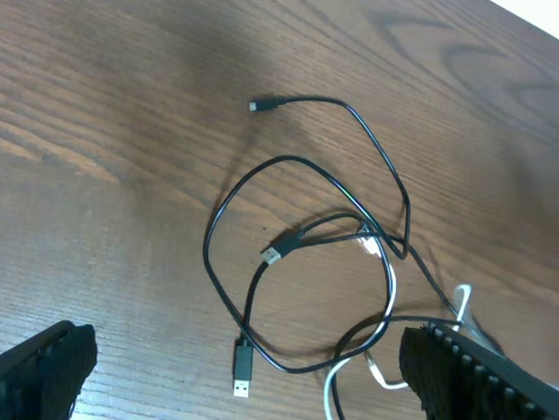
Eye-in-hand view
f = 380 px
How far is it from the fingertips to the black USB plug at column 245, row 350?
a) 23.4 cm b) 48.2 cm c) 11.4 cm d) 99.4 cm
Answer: a
